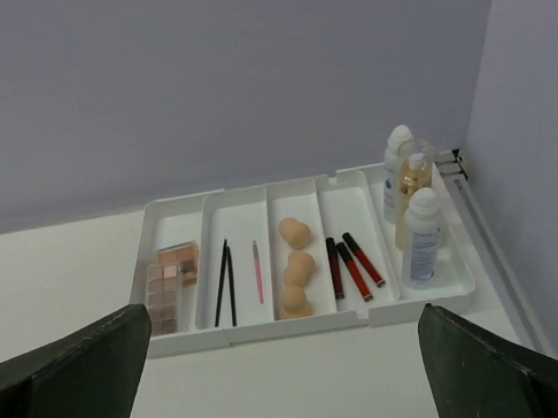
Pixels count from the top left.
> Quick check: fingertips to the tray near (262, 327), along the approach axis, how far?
21.8 centimeters
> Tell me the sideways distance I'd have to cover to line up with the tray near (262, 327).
2.5 centimeters to the left
